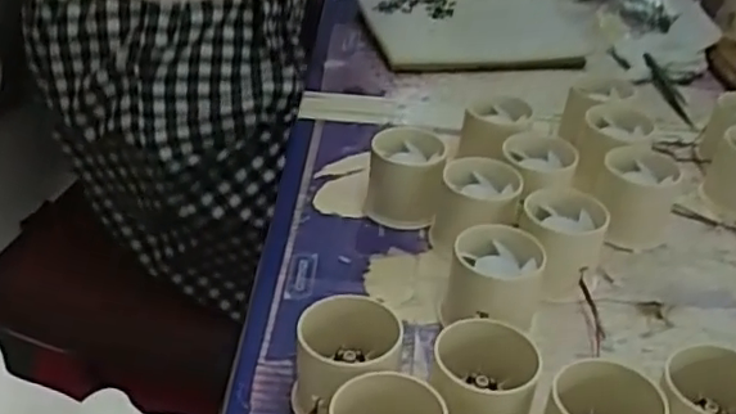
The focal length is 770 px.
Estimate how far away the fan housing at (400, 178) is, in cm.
53.6
